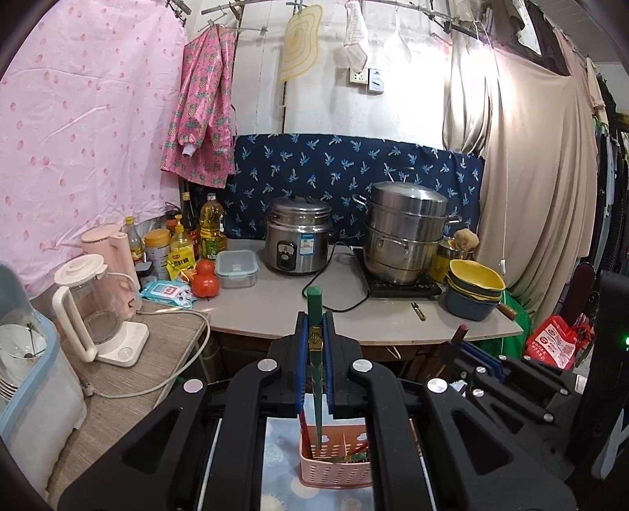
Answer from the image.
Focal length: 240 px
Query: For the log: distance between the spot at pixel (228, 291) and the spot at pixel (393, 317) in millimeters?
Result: ~534 millimetres.
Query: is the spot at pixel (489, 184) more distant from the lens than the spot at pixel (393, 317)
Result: Yes.
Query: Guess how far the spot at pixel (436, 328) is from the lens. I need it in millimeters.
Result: ~650 millimetres.
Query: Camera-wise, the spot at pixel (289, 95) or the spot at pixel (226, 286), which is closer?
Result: The spot at pixel (226, 286).
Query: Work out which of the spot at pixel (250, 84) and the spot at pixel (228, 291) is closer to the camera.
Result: The spot at pixel (228, 291).
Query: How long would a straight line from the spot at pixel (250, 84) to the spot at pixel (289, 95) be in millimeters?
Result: ~209 millimetres.
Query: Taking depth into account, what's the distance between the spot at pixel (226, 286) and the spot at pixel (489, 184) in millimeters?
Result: ~1130 millimetres.
